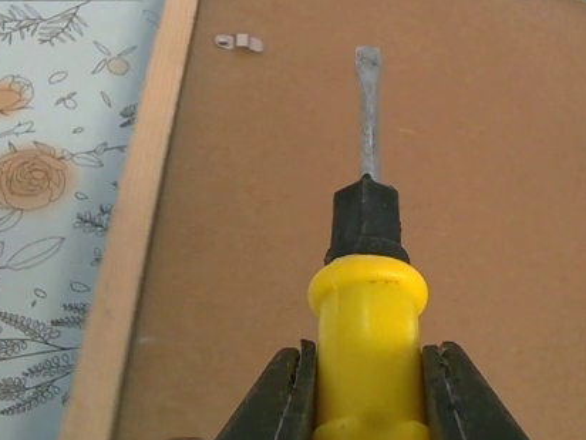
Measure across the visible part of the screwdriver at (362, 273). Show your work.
Actual size: about 1.6 cm
Edges: (316, 274), (418, 273)
Size in the image = sqrt((418 - 316)^2 + (274 - 273)^2) = 102 px
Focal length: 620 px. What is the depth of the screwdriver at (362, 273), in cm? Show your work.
Distance from the camera = focal length * actual size / size in the image = 620 * 1.6 / 102 = 9.7 cm
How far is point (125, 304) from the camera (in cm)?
21.9
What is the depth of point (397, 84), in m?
0.32
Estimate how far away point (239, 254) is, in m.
0.25
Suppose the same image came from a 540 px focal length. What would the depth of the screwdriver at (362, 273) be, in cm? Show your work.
Distance from the camera = focal length * actual size / size in the image = 540 * 1.6 / 102 = 8.5 cm
